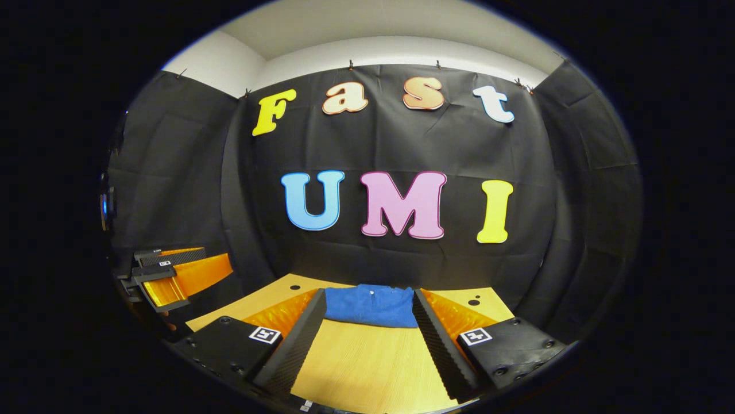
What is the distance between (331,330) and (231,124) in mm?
1264

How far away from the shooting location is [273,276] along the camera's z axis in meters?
0.967

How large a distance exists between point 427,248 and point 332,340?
553 millimetres

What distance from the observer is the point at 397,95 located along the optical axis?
28.05 inches

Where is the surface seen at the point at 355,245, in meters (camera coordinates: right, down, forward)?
(-0.060, 0.172, 0.816)

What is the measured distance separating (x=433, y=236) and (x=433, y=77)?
906 mm

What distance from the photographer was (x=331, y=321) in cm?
52.8

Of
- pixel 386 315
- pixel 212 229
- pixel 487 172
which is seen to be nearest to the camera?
pixel 386 315

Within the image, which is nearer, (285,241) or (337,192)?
(337,192)

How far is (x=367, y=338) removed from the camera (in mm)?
445

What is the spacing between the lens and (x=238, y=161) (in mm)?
783

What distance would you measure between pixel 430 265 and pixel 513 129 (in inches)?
33.39

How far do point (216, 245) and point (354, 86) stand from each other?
3.992ft

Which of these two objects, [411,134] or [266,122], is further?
[266,122]

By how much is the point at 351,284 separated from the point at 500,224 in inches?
30.89

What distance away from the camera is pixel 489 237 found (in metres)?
0.669

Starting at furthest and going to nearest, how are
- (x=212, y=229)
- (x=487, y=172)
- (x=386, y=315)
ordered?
(x=212, y=229)
(x=487, y=172)
(x=386, y=315)

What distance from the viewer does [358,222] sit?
0.791m

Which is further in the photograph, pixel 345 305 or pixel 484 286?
pixel 484 286

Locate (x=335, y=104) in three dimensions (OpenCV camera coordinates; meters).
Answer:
(-0.170, -0.605, 0.768)

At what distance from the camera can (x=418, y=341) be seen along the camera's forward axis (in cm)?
41.8

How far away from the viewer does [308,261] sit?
89.6 cm

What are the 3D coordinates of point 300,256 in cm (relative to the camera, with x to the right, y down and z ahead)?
(-36.4, 27.0, 89.9)
